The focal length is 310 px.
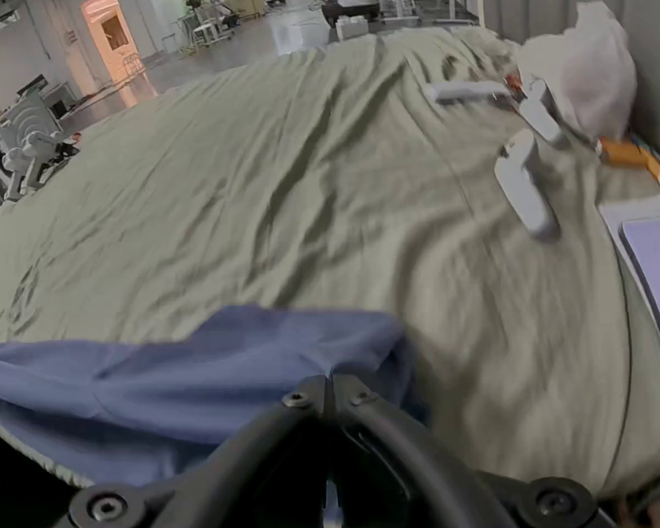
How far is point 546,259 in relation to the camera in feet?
0.801

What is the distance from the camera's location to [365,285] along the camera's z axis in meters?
0.271

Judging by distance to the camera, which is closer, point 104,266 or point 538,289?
point 538,289

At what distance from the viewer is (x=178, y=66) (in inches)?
158.22

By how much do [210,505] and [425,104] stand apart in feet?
1.763

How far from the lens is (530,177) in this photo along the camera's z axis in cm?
27.3

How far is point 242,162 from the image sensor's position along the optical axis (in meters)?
0.446

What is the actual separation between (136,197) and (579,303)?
61.6 cm

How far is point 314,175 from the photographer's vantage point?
384mm

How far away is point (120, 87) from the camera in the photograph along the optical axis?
14.832ft

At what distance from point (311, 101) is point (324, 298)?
1.399ft

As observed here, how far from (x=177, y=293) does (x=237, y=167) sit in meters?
0.219

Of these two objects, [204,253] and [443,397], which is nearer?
[443,397]

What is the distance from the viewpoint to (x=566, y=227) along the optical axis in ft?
0.845

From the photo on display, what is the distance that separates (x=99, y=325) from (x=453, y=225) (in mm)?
408

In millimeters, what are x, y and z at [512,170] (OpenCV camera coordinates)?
(195, -98, 290)

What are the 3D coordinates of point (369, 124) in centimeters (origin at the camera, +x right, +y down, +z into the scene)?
(5.9, -21.0, 43.9)

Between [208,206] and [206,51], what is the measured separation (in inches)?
213.88

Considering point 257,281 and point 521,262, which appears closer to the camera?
point 521,262

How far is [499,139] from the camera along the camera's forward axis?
0.362m

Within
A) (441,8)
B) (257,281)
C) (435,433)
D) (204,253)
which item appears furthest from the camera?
(441,8)

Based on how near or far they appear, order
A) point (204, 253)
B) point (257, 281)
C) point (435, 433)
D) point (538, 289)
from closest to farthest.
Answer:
point (435, 433)
point (538, 289)
point (257, 281)
point (204, 253)

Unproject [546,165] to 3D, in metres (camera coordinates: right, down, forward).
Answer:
(0.268, -0.117, 0.314)
